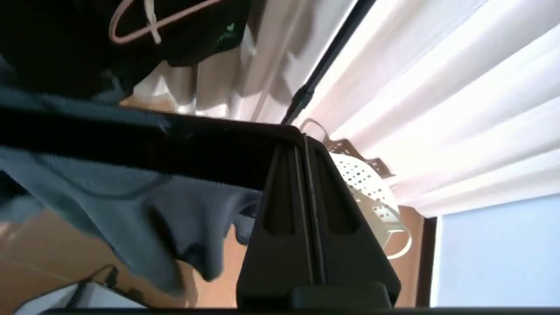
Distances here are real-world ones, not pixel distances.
How far would I have to move to get from the spot at pixel column 233, row 91 to the spot at pixel column 397, row 99 in a straight line?
=> They're about 583 millimetres apart.
So how far is the spot at pixel column 385, row 96 from the spot at pixel column 339, row 90?
=> I get 158 millimetres.
Distance from the spot at pixel column 531, row 101 to the spot at pixel column 456, row 118?
=> Roughly 179 millimetres in a straight line.
In terms of distance from the camera, does the spot at pixel column 531, row 101 exceed the spot at pixel column 339, row 90? (Y/N)
=> N.
Give me the range from the camera to the spot at pixel column 385, row 96.
=> Maybe 864 millimetres.
How far off is the spot at pixel column 233, row 91 from whoever took this picture?
=> The spot at pixel column 233, row 91 sits about 1080 millimetres away.
Distance of the spot at pixel column 456, row 118 from camera < 1900 millimetres? (Y/N)
=> Y.
